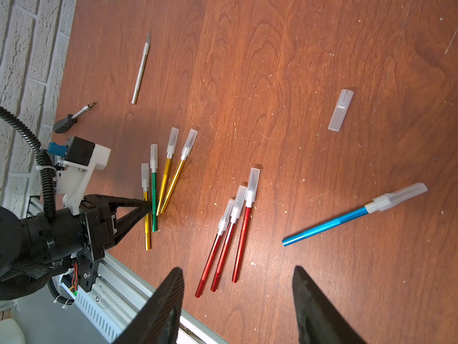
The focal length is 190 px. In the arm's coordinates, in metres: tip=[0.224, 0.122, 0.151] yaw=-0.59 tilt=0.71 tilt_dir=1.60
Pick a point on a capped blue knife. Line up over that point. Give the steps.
Capped blue knife: at (330, 224)
Spot straight below the gripper: (296, 227)
Error right in the picture ≈ 0.037 m
Error up in the picture ≈ 0.008 m
Picture right, in the arm's axes = (cos(yaw), sin(yaw)) = (cos(-0.59), sin(-0.59)) = (0.831, -0.556)
Picture up, in the arm's axes = (-sin(yaw), cos(yaw)) = (0.556, 0.831)
Move = error right × picture right + error up × picture up = 0.037 × (0.831, -0.556) + 0.008 × (0.556, 0.831) = (0.035, -0.014) m
Target = tip + move = (0.224, 0.122) + (0.035, -0.014) = (0.259, 0.108) m
Length of the move = √(0.035² + (-0.014)²) = 0.038 m
Lined up already (within 0.02 m)? 0.038 ≥ 0.02, so no
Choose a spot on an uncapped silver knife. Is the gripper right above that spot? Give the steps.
Uncapped silver knife: at (141, 68)
Spot straight below the gripper: (296, 227)
Error right in the picture ≈ -0.284 m
Error up in the picture ≈ 0.259 m
Picture right, in the arm's axes = (cos(yaw), sin(yaw)) = (cos(-0.59), sin(-0.59)) = (0.831, -0.556)
Picture up, in the arm's axes = (-sin(yaw), cos(yaw)) = (0.556, 0.831)
Move = error right × picture right + error up × picture up = -0.284 × (0.831, -0.556) + 0.259 × (0.556, 0.831) = (-0.092, 0.373) m
Target = tip + move = (0.224, 0.122) + (-0.092, 0.373) = (0.132, 0.495) m
Length of the move = √((-0.092)² + 0.373²) = 0.384 m
Lined up (within 0.02 m)? 0.384 ≥ 0.02, so no
